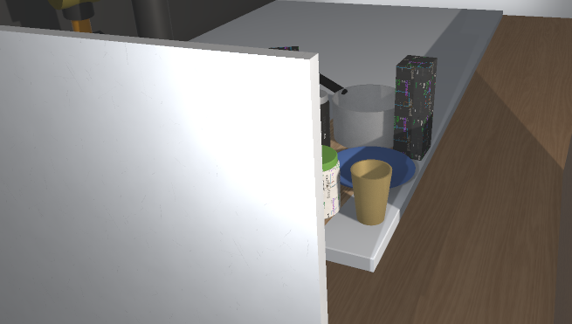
### Please determine whether the cup at (370, 189) is closer to the camera than the spot at (405, 122). Reply YES or NO.
YES

### Could you estimate how far the box at (414, 105) is from the camera? Round it.
1.06 meters

### The pot at (362, 123) closer than 2.4 meters to the lens? Reply YES or NO.
YES

### What's the z-distance of the spot at (360, 88) from the camera? Round it.
1.27 meters

### Please tell me the depth of the spot at (165, 320) as seen from the camera. Round it.
0.76 meters

